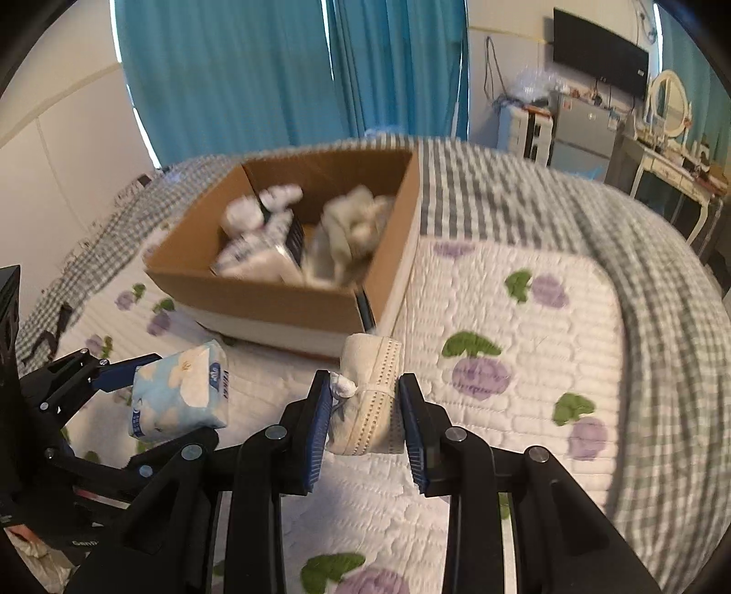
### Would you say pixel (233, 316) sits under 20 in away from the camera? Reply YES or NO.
YES

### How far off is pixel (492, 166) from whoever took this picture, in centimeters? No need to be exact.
39 cm

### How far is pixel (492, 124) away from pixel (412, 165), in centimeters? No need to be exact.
191 cm

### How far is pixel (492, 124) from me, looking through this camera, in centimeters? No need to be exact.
150 cm

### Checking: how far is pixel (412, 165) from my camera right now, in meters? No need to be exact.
0.23 m

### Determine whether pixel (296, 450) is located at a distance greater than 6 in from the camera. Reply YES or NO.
NO

